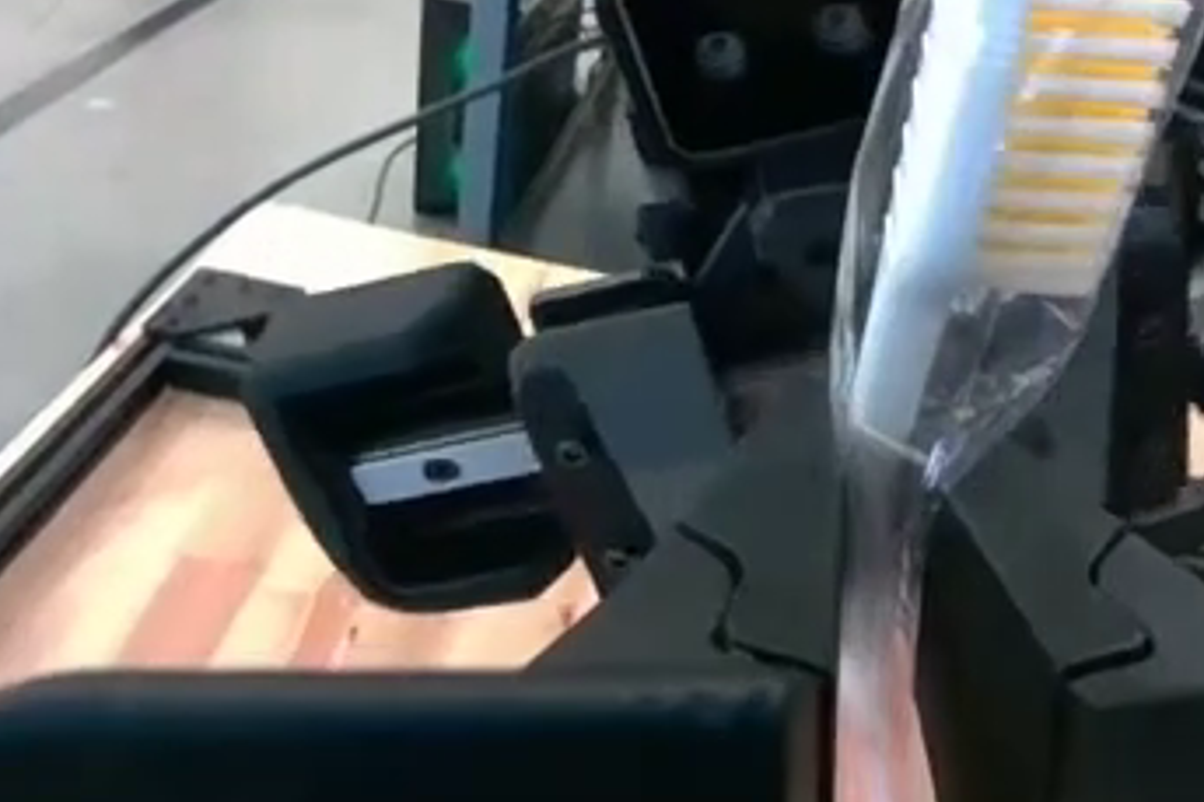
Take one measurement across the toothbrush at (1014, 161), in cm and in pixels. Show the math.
Actual span ≈ 1.8 cm
Opposite edges: (904, 136), (1136, 189)
Span in pixels = √((1136 − 904)² + (189 − 136)²) = 238 px
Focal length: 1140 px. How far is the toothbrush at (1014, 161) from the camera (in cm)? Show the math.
Distance = focal length × actual span ÷ span in pixels = 1140 × 1.8 ÷ 238 = 8.6 cm
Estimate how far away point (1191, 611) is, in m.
0.07
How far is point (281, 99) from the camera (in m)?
2.63
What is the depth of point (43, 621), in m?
0.45
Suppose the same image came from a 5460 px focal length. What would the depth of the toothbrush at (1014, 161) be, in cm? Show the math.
Distance = focal length × actual span ÷ span in pixels = 5460 × 1.8 ÷ 238 = 41.3 cm
